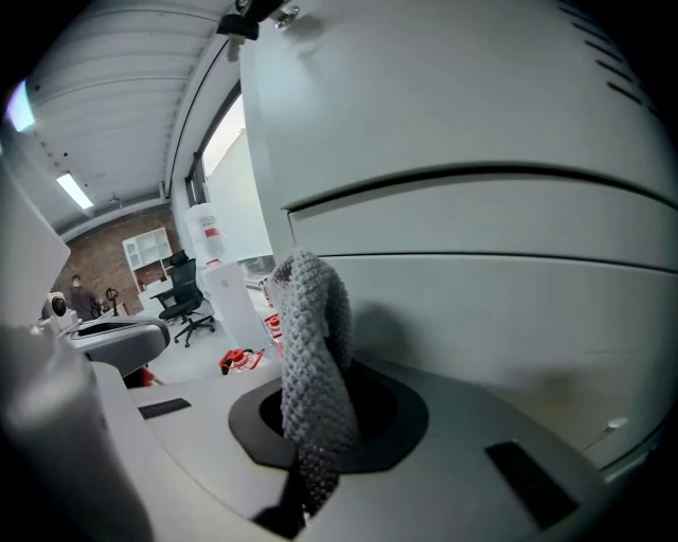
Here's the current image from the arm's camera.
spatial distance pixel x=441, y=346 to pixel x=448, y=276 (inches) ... 1.6
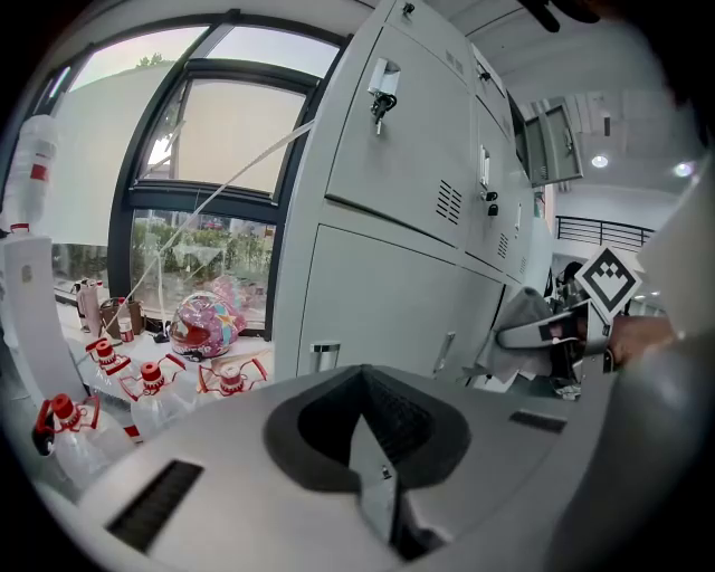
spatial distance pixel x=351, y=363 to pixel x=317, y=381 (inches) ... 6.9
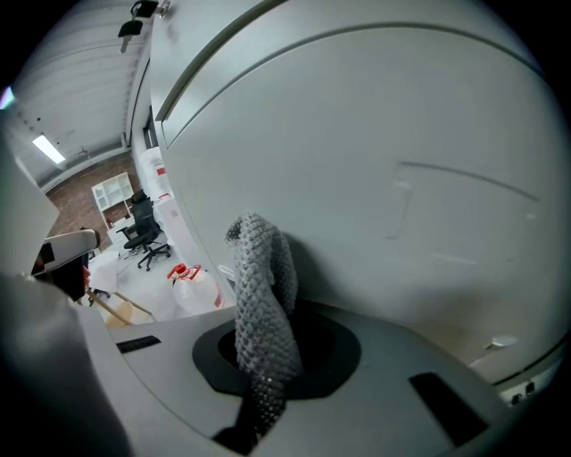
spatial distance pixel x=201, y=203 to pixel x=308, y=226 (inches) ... 3.8
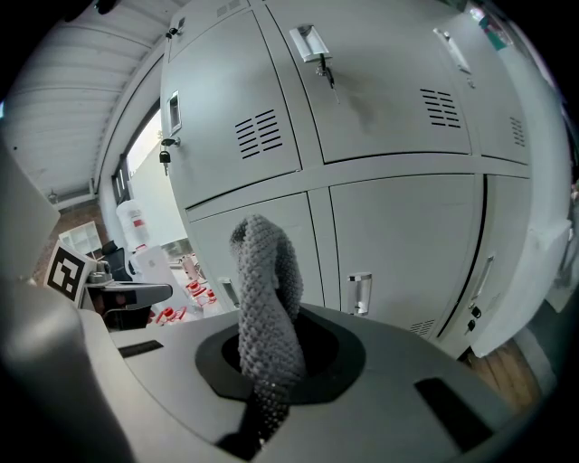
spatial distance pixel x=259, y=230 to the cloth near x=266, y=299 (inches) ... 1.4
